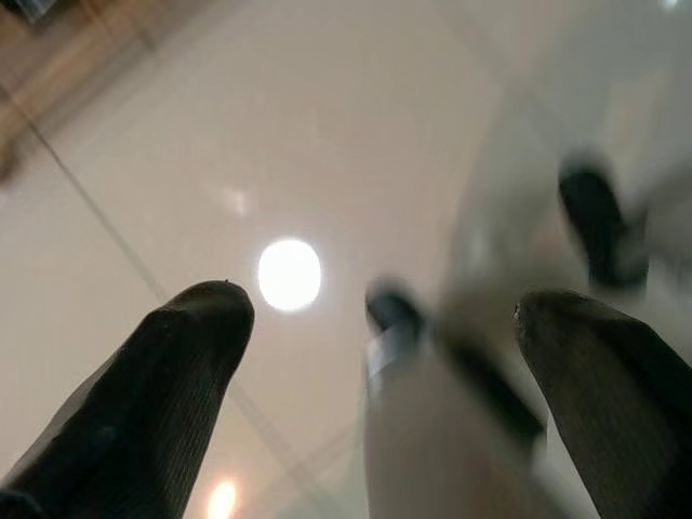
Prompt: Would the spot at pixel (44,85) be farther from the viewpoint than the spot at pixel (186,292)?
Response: yep

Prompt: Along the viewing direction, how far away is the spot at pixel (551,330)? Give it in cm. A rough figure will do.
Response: 9

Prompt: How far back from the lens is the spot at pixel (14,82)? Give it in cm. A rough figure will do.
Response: 57

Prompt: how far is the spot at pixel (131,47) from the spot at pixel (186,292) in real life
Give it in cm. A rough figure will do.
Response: 64

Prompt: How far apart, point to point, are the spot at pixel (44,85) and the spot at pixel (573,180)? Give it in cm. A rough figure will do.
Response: 73

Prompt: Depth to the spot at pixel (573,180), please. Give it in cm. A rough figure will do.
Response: 58

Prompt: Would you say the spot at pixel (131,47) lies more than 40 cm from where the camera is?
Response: yep

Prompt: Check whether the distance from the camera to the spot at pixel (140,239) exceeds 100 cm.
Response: nope

